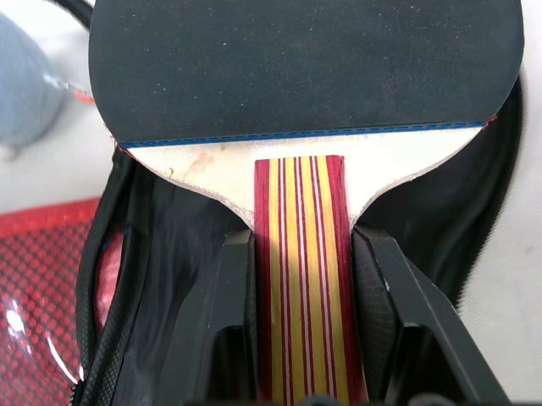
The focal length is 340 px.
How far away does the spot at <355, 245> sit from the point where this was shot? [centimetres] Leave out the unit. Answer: 8.3
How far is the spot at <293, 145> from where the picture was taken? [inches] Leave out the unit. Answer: 3.9
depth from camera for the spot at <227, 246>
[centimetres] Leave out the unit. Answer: 8.2
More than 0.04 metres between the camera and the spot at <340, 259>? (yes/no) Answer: yes
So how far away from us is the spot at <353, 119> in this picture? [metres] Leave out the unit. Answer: 0.099
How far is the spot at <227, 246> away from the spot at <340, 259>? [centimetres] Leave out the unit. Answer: 2.8
